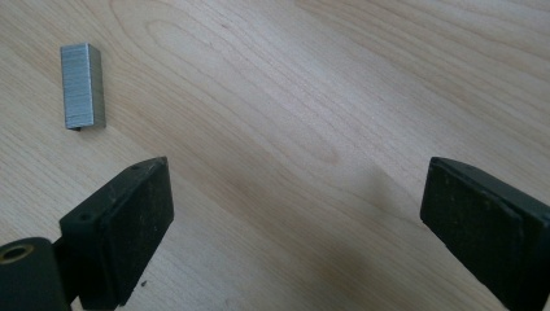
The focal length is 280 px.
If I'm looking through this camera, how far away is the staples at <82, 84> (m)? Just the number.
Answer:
0.118
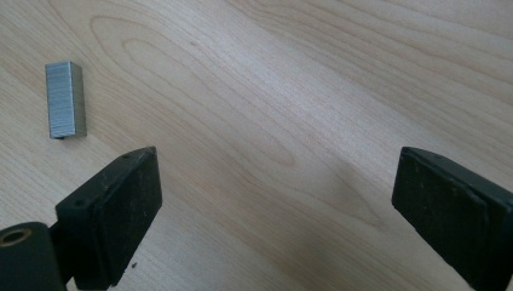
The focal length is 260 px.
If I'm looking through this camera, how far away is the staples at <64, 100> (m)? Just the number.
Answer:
0.123
